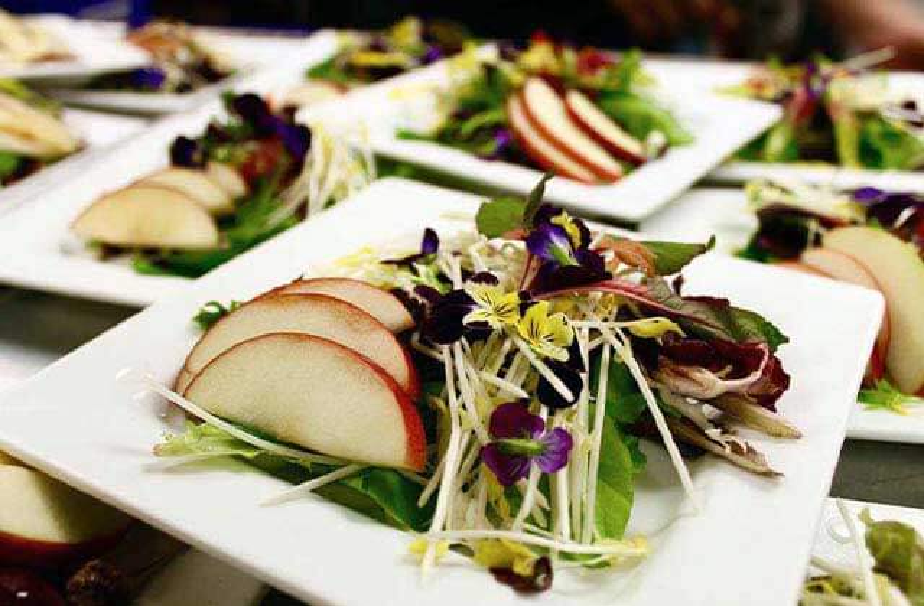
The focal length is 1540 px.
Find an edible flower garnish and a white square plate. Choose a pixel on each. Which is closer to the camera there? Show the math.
Edible flower garnish: pixel (523, 445), depth ≈ 47.3 cm
White square plate: pixel (508, 176), depth ≈ 74.9 cm
Depths: 47.3 < 74.9
Closer to the camera: edible flower garnish
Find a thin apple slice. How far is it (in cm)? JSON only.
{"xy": [314, 400], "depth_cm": 48.2}
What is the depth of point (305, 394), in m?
0.483
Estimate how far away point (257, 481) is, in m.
0.474
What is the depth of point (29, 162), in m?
0.819
